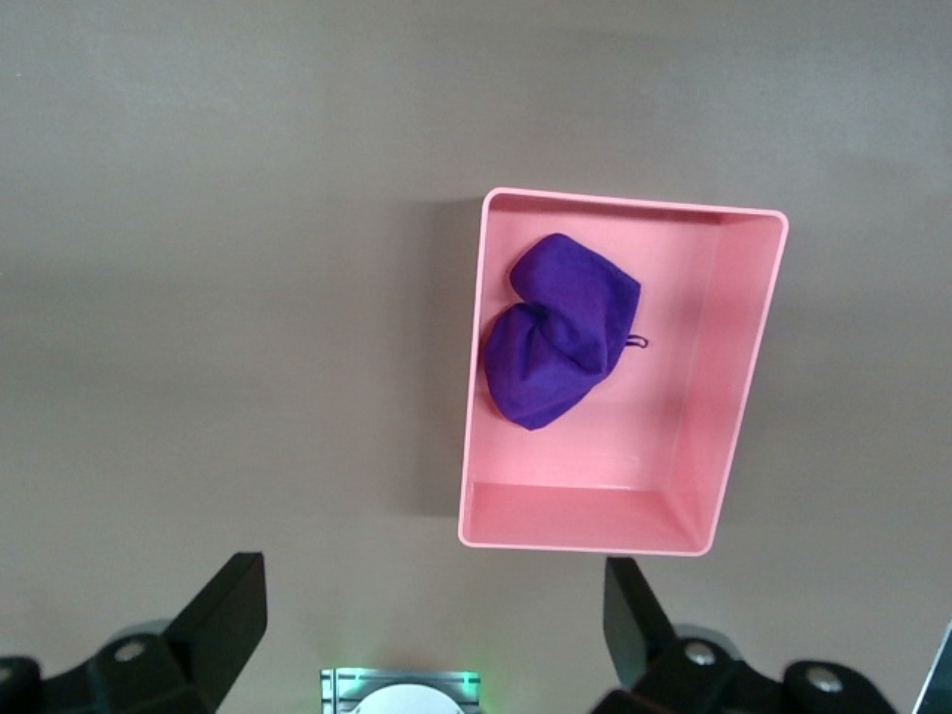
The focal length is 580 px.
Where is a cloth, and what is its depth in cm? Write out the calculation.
Location: (558, 347)
Endpoints: (488, 383), (617, 269)
Span in pixels = √((617 - 488)² + (383 - 269)²) = 172 px
Real span ≈ 16.3 cm
Depth = focal length · real span / span in pixels = 580 · 16.3 / 172 = 55.0 cm
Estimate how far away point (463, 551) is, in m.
0.655
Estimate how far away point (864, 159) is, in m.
0.531
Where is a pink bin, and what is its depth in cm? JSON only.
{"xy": [737, 387], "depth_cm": 50.3}
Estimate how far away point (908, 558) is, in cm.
67.5
